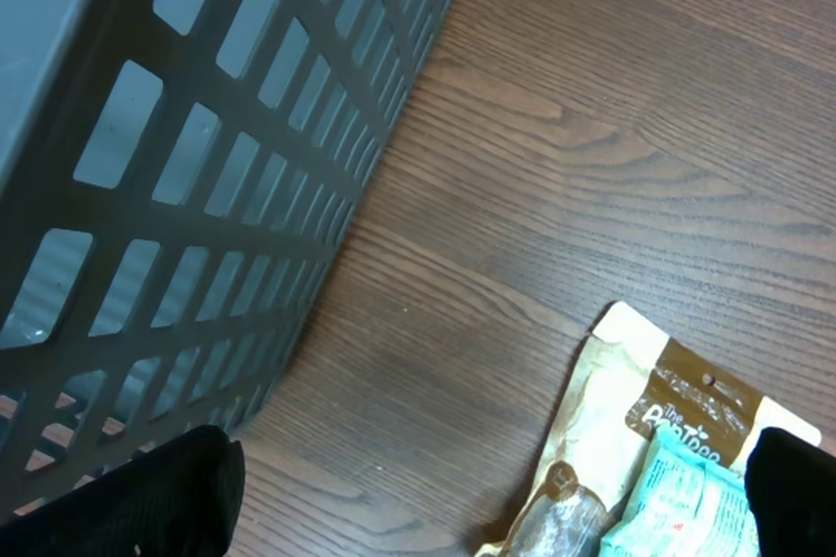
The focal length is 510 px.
[request] What 3D move, in the hand's own frame, puts the fingertips on the grey basket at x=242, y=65?
A) 67 mm left, 64 mm up, 84 mm forward
B) 67 mm right, 64 mm up, 84 mm forward
C) 67 mm right, 64 mm down, 84 mm forward
D) 67 mm left, 64 mm down, 84 mm forward
[reply] A
